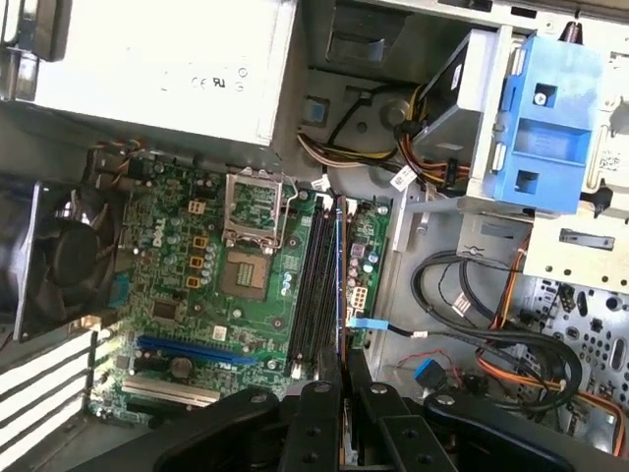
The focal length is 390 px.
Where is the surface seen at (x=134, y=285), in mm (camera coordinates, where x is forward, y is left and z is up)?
(357, 167, -42)

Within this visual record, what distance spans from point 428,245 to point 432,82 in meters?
0.150

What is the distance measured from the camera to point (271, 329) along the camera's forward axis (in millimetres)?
357

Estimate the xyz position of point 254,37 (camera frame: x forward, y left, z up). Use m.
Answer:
(0.202, 0.032, 0.106)

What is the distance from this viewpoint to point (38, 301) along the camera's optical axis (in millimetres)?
227

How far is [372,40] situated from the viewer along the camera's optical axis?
0.669ft

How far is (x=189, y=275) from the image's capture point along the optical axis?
35.5 cm

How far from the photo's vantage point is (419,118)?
312mm

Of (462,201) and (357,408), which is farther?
(462,201)

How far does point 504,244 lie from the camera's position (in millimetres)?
305

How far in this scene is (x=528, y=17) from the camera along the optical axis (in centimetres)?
19.3

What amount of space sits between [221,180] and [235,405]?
27.4 cm

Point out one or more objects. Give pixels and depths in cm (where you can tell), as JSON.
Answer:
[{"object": "ram", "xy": [341, 286]}, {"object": "blue bracket", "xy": [544, 118], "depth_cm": 19.0}]

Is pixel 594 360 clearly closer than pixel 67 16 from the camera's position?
No

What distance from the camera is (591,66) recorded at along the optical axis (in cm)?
18.9

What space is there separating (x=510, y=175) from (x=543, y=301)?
21.3 cm

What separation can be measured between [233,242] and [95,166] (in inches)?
4.86
